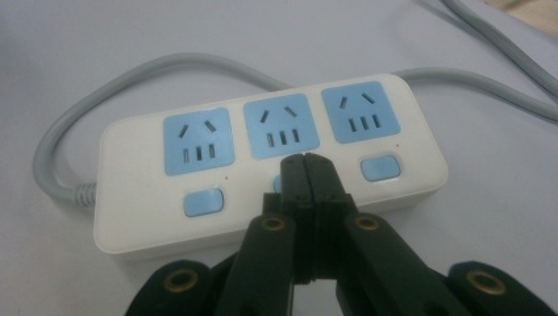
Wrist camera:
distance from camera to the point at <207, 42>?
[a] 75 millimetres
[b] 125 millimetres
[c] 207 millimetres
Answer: [c] 207 millimetres
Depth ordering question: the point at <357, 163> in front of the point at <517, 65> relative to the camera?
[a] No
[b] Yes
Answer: [b] Yes
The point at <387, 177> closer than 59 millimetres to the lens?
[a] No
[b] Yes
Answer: [a] No
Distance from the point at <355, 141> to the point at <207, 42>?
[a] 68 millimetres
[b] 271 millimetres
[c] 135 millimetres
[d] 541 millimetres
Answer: [c] 135 millimetres
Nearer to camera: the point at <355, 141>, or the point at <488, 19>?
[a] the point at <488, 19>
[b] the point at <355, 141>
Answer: [b] the point at <355, 141>
